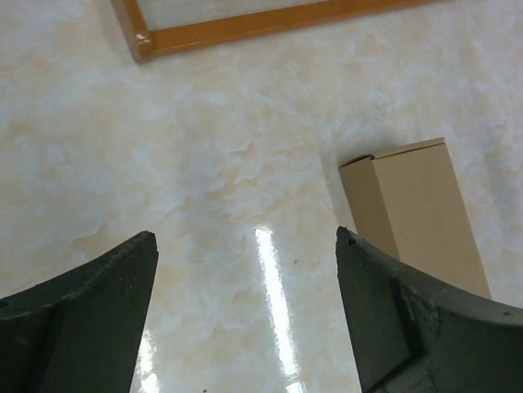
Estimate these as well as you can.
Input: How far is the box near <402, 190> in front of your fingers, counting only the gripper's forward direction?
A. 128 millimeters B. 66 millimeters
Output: A.
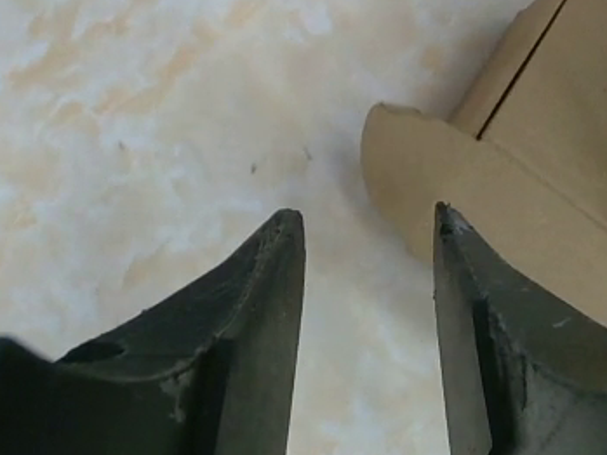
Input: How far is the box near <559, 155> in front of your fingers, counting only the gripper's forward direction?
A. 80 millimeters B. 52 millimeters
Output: A.
